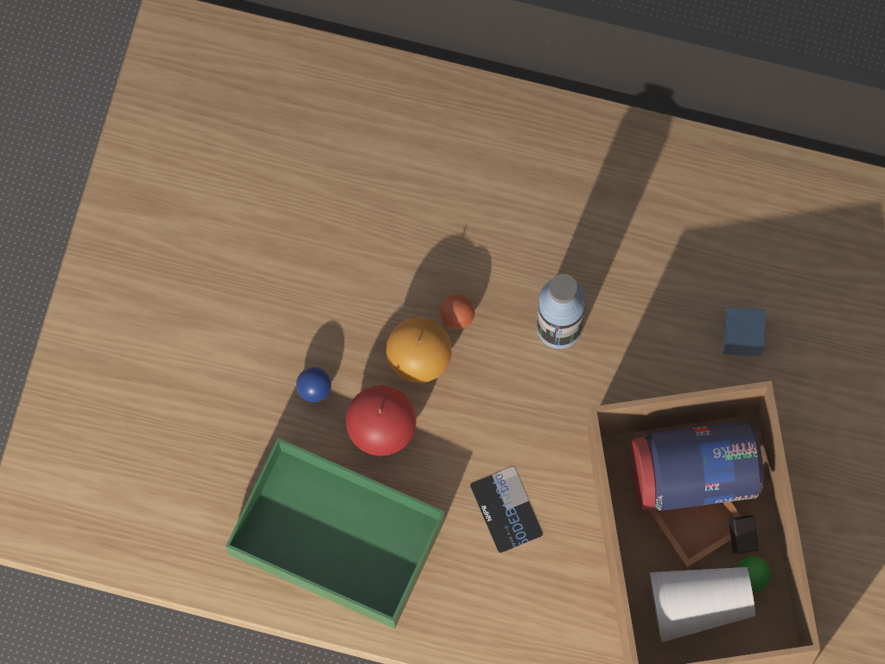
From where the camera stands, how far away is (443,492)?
12.108ft

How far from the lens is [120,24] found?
4.790m

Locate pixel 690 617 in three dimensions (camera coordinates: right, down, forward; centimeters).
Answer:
(26.8, 30.9, 356.7)

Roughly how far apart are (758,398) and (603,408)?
180mm

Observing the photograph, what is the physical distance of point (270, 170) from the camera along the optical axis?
3.796 metres

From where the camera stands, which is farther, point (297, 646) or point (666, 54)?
point (297, 646)

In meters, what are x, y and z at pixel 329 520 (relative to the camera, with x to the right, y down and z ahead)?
(-0.126, 0.209, 3.680)

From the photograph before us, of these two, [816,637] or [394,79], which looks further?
[394,79]

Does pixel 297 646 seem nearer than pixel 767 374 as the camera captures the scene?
No

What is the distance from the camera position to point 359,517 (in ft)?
12.074

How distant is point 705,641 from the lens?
11.940 ft

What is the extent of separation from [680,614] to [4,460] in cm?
77.8

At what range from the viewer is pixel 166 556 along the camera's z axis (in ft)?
12.050

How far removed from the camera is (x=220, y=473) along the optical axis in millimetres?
3698

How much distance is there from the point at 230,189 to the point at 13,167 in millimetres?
1015

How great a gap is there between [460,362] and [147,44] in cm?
52.9

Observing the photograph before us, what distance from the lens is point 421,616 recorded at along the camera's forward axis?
11.982 ft
